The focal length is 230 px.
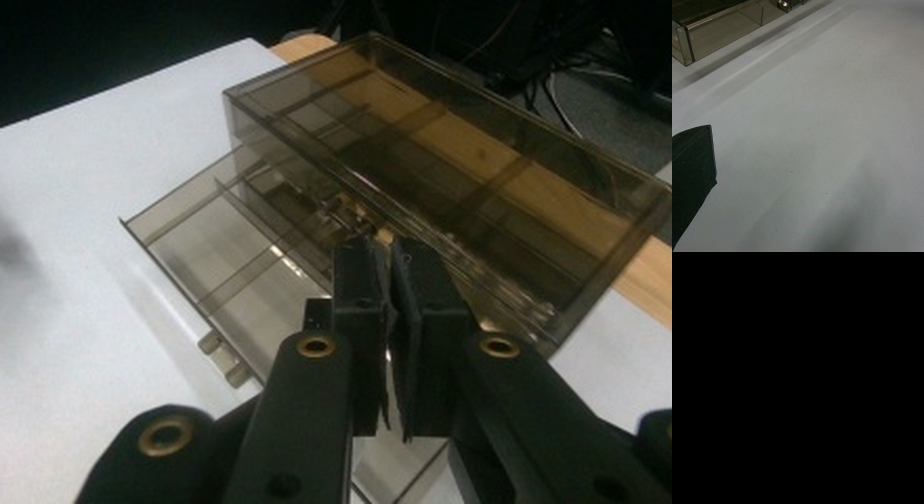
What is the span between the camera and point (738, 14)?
0.175m

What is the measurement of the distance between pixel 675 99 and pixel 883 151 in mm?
164

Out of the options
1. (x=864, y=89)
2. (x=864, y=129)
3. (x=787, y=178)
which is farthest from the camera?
(x=864, y=89)

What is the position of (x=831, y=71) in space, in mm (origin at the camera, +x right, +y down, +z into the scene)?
(32, -52, 217)

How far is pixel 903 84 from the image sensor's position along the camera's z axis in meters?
0.216

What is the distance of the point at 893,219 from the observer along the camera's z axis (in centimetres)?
13.6

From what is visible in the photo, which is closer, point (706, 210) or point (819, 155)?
point (706, 210)

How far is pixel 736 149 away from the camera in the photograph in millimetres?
156

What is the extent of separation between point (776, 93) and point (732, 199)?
0.093 meters

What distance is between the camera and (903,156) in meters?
0.165

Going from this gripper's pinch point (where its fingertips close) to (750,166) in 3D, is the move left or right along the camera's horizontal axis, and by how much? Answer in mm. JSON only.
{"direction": "left", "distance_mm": 43}

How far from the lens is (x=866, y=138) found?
6.79 inches

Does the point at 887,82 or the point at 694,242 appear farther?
the point at 887,82

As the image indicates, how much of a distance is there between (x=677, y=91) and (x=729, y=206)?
0.106m

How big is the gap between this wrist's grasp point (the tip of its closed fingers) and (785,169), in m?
0.047

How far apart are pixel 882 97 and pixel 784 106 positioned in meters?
0.089

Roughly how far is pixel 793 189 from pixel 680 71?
0.142m

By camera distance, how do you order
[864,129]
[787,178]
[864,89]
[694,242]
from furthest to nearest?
[864,89]
[864,129]
[787,178]
[694,242]

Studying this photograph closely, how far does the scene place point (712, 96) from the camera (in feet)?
0.605

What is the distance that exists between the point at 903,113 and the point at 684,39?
176 mm

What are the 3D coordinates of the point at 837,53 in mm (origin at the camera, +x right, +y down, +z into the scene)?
(41, -76, 237)

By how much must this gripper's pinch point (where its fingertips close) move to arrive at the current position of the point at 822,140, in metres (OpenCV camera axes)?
(0.006, 0.003, 0.054)

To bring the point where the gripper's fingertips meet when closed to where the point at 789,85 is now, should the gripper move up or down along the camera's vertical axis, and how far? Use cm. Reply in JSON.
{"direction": "up", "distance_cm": 4.3}

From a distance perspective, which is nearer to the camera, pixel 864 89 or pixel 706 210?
pixel 706 210

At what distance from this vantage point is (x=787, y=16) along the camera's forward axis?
0.276 metres

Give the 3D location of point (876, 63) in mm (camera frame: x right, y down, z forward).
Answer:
(81, -64, 233)

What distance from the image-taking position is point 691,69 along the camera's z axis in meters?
0.202
